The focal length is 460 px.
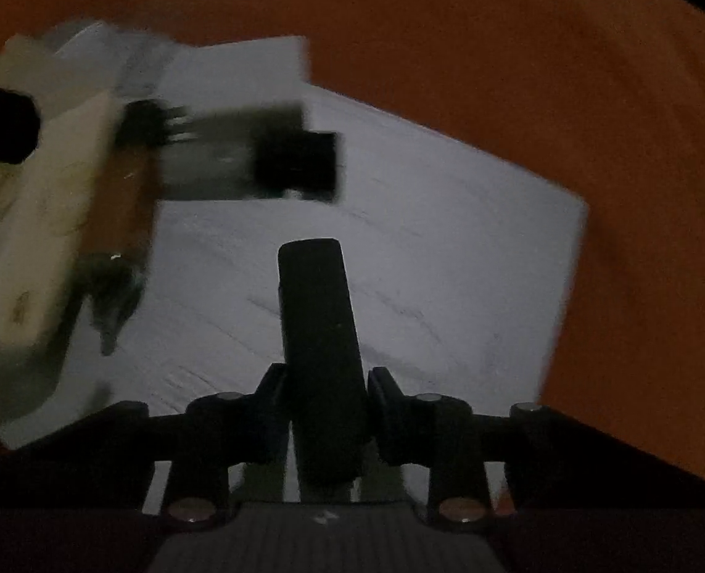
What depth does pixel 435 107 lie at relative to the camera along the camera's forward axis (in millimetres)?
267

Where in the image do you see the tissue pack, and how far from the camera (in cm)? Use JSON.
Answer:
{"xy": [10, 222], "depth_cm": 16.5}

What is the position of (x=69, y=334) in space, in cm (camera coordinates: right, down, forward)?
(-12.7, 2.3, 18.0)

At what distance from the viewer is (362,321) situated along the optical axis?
194 mm

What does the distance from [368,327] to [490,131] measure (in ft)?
0.511

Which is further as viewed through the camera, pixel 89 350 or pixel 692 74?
pixel 692 74

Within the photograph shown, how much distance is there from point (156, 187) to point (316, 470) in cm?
15.4

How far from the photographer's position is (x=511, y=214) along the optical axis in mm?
220

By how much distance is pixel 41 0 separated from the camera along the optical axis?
10.82 inches

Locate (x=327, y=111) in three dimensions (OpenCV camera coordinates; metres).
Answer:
(-0.013, -0.095, 0.239)

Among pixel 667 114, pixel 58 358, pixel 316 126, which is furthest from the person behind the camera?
pixel 667 114

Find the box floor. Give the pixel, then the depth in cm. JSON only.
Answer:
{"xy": [424, 254], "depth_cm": 20.8}

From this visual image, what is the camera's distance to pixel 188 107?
20.0cm

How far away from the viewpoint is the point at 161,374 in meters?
0.178

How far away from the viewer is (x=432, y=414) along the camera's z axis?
9.6cm

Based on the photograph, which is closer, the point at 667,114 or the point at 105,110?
the point at 105,110

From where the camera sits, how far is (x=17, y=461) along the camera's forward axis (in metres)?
0.061

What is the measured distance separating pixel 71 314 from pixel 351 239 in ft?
0.442

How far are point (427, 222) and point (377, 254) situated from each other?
0.099 ft
